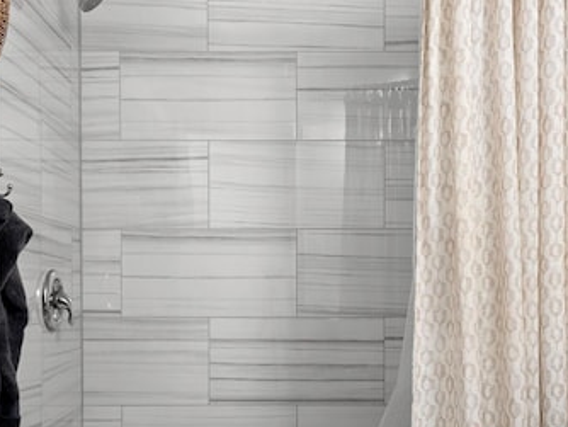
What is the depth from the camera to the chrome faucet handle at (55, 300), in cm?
229.7
